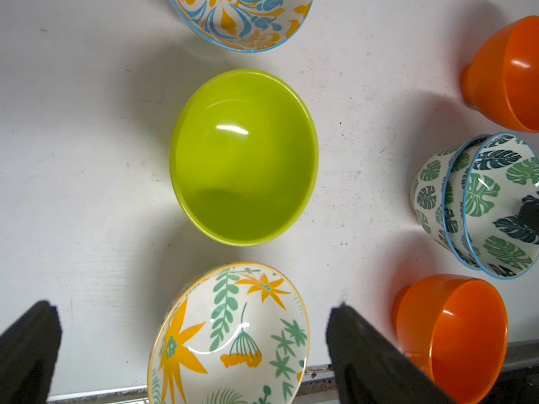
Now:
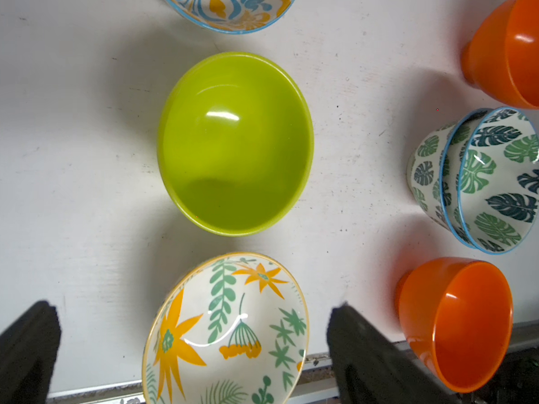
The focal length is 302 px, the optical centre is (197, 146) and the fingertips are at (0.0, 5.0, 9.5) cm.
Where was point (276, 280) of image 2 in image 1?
[278, 290]
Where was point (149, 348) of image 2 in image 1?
[154, 354]
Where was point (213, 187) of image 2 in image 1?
[220, 197]
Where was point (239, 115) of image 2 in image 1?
[248, 130]
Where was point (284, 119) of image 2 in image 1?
[290, 135]
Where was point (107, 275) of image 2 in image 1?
[114, 280]
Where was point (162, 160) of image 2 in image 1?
[173, 170]
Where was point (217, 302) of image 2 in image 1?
[220, 311]
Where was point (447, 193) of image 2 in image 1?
[452, 221]
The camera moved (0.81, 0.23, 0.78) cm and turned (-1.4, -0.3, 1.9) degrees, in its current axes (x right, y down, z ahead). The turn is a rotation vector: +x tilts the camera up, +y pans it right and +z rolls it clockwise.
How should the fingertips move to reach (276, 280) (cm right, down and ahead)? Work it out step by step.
Same point in image 1: (278, 290)
Lens distortion: small
Without the rotation = (278, 290) rotated by (1.4, 0.3, -1.9) degrees = (283, 278)
Parallax in x = 283 - 276 = 7 px, too small to triangulate
Estimated depth ≈ 22.3 cm
Right of the camera ≈ 5.8 cm
Down from the camera ≈ 9.2 cm
From the fingertips = (right, down, depth) - fingertips = (5.8, 9.2, 22.3) - (0.0, 5.0, 9.5) = (5.8, 4.2, 12.8) cm
Between the fingers? no
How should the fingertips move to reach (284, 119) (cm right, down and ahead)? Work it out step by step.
Same point in image 1: (290, 135)
Lens distortion: small
Without the rotation = (290, 135) rotated by (1.4, 0.3, -1.9) degrees = (291, 124)
Parallax in x = 291 - 284 = 7 px, too small to triangulate
Estimated depth ≈ 22.1 cm
Right of the camera = (x - centre x) · depth / focal length = (284 - 197) · 22.1 / 302 = 6.4 cm
Down from the camera = (y - centre y) · depth / focal length = (119 - 146) · 22.1 / 302 = -2.0 cm
From the fingertips = (right, down, depth) - fingertips = (6.4, -2.0, 22.1) - (0.0, 5.0, 9.5) = (6.4, -7.0, 12.6) cm
Between the fingers? no
